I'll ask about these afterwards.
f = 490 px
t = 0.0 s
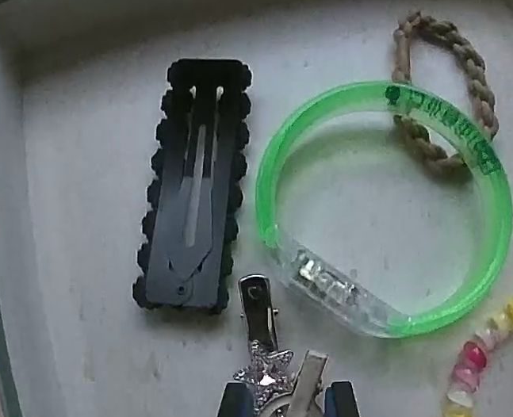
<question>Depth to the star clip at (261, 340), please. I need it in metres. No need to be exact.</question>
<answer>About 0.13m from the camera.</answer>
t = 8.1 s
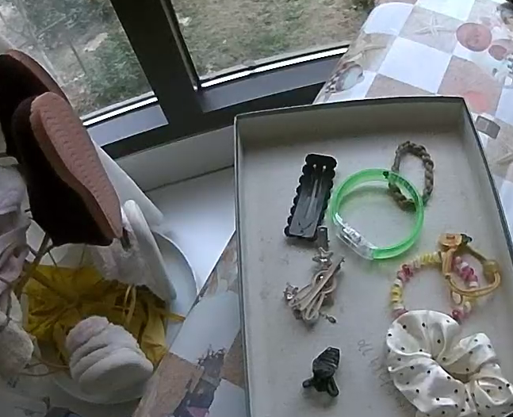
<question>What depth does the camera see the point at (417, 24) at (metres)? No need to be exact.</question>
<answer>Depth: 0.52m.</answer>
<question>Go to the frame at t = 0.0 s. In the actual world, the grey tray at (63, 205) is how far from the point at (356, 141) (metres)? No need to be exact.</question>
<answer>It's about 0.10m.</answer>
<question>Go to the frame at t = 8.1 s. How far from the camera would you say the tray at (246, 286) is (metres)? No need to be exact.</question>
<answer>The depth is 0.38m.</answer>
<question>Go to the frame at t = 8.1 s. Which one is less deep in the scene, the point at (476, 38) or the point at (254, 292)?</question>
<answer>It's the point at (254, 292).</answer>
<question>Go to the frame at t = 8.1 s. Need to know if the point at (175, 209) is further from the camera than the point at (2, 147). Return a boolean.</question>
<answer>true</answer>
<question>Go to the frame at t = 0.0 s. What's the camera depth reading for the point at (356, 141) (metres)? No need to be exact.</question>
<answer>That's 0.16m.</answer>
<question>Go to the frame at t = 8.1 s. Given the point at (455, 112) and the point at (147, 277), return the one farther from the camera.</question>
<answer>The point at (147, 277) is farther.</answer>
